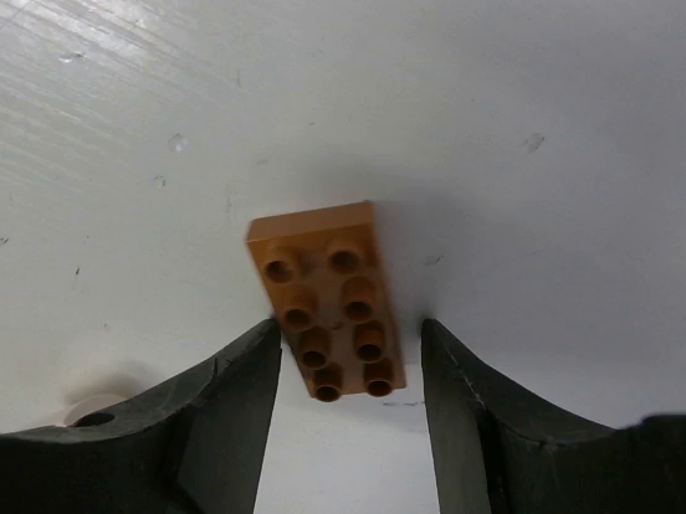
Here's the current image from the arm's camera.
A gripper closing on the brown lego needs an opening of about 31 mm.
